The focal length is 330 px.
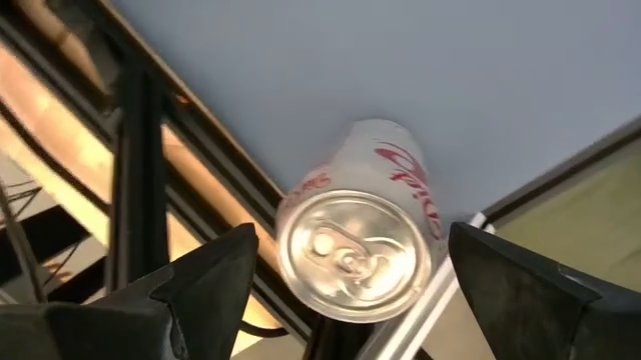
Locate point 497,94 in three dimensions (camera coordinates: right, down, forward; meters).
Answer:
(0.105, -0.054, 0.194)

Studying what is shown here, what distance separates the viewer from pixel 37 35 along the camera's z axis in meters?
0.21

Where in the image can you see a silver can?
(353, 262)

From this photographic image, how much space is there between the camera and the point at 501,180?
0.21 m

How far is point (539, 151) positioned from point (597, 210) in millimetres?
61

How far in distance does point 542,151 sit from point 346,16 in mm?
148

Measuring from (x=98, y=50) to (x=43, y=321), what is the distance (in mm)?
219

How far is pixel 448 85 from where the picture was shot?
0.643 ft

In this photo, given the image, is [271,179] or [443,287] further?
[271,179]

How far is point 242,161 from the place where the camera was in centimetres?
22.7

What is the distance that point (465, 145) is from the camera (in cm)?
20.8

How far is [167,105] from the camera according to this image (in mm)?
212

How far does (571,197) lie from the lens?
0.693ft

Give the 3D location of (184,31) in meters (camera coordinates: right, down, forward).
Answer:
(-0.088, -0.097, 0.205)

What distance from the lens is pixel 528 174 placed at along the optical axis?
210 millimetres

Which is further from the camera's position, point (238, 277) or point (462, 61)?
point (462, 61)

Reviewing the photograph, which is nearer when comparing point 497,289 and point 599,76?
point 497,289

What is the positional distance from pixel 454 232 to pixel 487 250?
19mm
